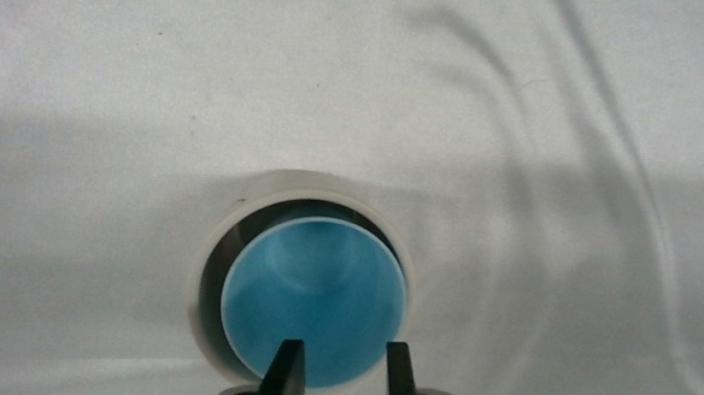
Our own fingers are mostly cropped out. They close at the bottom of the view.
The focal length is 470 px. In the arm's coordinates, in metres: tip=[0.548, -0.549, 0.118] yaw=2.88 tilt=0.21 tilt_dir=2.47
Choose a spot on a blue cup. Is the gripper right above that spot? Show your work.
Blue cup: pixel (317, 281)
Going straight down, the gripper lands at: (319, 281)
Offset right in the picture ≈ -0.001 m
Offset up in the picture ≈ 0.000 m
Picture right, in the arm's axes = (cos(yaw), sin(yaw)) = (cos(2.88), sin(2.88)) = (-0.966, 0.259)
Picture up, in the arm's axes = (-sin(yaw), cos(yaw)) = (-0.259, -0.966)
Move = offset right · picture right + offset up · picture up = -0.001 · (-0.966, 0.259) + 0.000 · (-0.259, -0.966) = (0.001, 0.000) m
New position = tip + move = (0.548, -0.549) + (0.001, 0.000) = (0.549, -0.549) m
Length of the move = √(0.001² + 0.000²) = 0.001 m
Lined up (within 0.02 m)? 0.001 < 0.02, so yes
